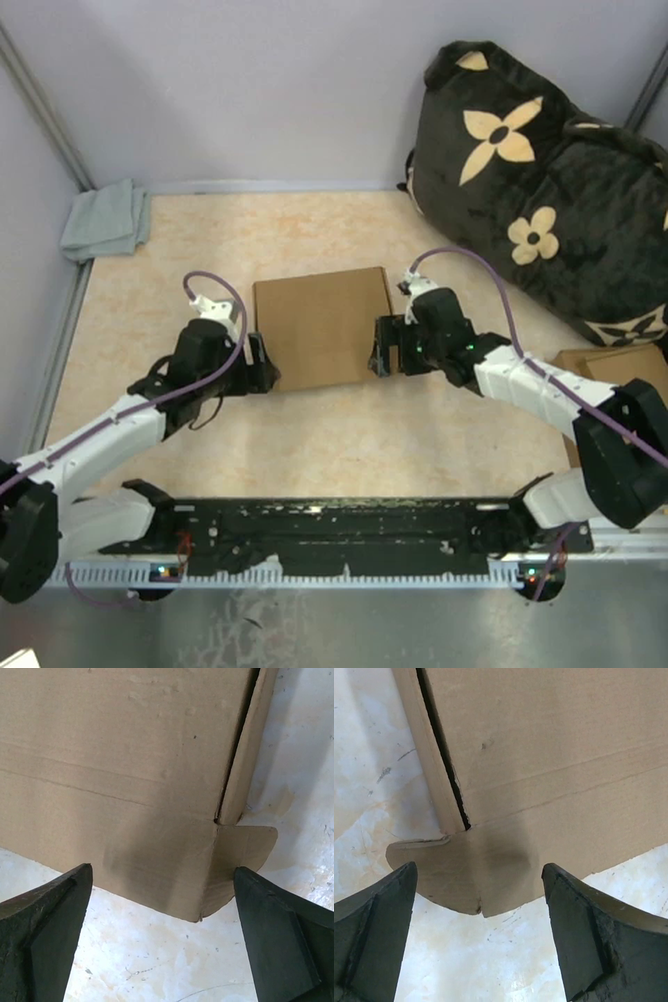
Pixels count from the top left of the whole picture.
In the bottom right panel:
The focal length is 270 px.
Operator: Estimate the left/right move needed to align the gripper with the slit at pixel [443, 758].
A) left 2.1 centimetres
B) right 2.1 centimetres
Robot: A
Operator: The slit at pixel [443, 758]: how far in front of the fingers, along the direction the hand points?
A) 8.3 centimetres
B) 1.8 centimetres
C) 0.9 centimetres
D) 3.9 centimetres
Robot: D
